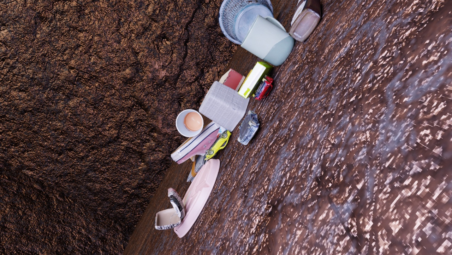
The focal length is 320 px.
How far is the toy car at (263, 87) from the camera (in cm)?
73.1
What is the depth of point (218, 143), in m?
0.894
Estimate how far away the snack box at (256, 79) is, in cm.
79.8
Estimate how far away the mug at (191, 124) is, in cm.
96.8
